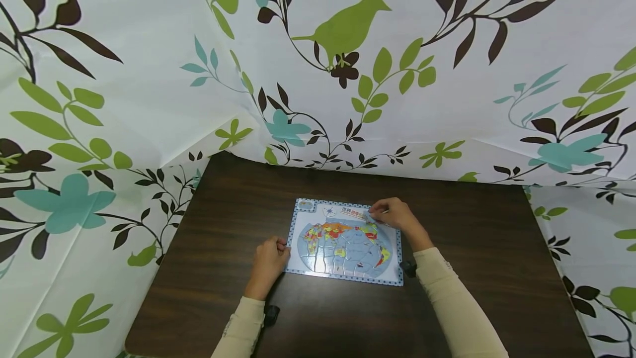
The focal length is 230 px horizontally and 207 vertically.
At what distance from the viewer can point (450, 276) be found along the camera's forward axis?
0.403 metres

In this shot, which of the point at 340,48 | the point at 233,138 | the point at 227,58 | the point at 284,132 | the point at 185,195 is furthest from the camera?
the point at 185,195

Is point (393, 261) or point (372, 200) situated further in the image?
point (372, 200)

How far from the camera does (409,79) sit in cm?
34.4

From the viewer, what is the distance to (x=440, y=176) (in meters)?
0.656

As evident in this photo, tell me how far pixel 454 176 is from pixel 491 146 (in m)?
0.150

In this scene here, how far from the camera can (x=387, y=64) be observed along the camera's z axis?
32.1cm

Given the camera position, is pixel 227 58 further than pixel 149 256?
No

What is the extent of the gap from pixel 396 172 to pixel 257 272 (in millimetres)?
459

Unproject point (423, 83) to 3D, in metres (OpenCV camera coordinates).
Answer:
(0.157, -0.163, 0.350)

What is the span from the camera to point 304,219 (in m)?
0.639

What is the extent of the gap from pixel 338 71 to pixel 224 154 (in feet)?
1.810

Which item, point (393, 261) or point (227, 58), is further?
point (393, 261)

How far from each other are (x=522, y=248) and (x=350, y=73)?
630 millimetres

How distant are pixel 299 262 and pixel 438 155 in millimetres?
460

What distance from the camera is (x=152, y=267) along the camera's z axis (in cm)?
54.1

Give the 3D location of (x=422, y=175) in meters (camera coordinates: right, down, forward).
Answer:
(0.298, -0.011, 0.670)

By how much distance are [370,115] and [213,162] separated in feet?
1.815

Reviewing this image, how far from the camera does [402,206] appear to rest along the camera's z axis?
0.534 metres

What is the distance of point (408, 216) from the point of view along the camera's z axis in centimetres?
50.8

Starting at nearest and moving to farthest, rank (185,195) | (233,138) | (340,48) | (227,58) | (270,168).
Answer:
(340,48)
(227,58)
(233,138)
(185,195)
(270,168)

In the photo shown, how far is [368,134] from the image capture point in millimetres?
482

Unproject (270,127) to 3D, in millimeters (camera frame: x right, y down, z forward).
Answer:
(-105, -119, 474)
